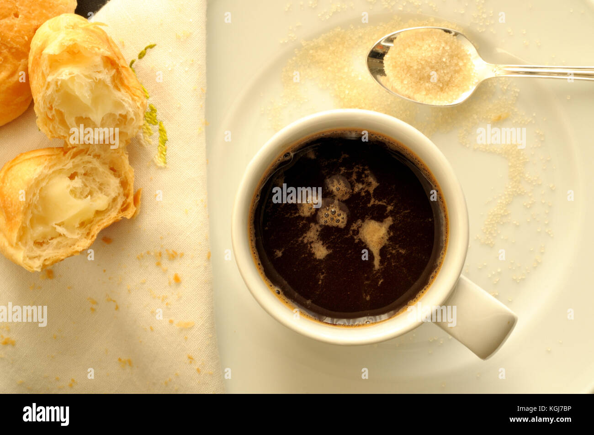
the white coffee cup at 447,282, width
Roughly 69 millimetres
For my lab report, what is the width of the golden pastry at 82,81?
Roughly 47 millimetres
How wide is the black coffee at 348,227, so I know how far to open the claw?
Roughly 67 millimetres
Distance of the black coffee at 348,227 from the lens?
Roughly 218 millimetres
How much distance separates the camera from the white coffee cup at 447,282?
Roughly 194 millimetres
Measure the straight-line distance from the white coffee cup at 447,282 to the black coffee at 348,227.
Roughly 41 millimetres
